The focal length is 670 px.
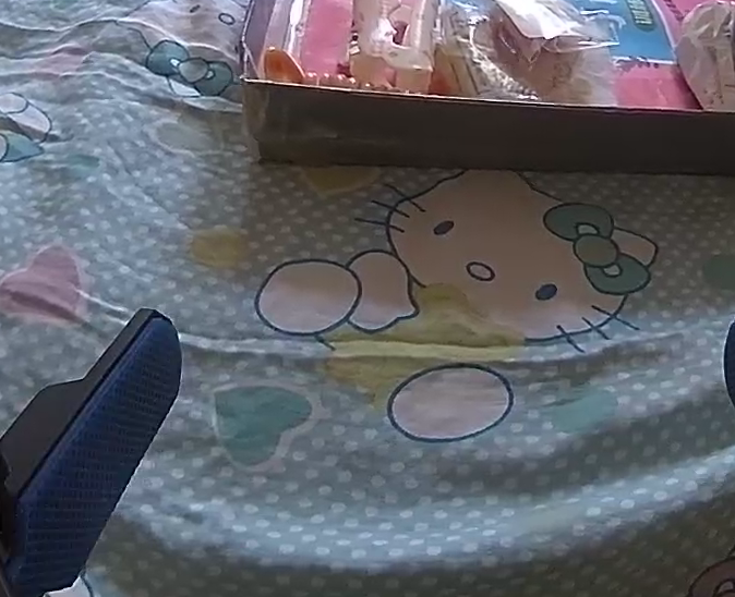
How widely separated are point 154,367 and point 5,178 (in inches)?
7.09

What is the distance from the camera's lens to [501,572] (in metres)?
0.166

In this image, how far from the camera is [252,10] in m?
0.250

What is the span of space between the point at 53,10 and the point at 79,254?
7.13 inches

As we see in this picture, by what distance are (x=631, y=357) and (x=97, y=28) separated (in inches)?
11.15

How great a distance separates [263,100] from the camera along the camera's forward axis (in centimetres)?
23.2

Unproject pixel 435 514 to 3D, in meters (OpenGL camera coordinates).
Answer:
(0.018, -0.063, -0.185)

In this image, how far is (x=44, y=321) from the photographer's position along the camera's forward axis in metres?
0.211

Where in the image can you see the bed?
[14, 205]

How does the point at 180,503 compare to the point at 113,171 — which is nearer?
the point at 180,503

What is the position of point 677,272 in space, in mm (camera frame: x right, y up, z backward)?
(114, 6, -232)

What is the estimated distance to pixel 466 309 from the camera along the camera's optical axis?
0.726ft

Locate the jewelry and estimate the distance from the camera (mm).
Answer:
(559, 41), 252 mm

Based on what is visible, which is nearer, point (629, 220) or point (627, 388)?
point (627, 388)

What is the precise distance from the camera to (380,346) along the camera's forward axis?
21.3 centimetres

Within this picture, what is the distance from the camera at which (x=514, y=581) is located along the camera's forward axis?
16.7 cm

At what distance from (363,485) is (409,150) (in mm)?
126

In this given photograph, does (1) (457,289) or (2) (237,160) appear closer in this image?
(1) (457,289)

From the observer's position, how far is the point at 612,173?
25.9 centimetres

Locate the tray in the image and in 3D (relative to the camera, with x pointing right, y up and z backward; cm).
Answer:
(559, 139), at (7.2, 5.8, -24.0)
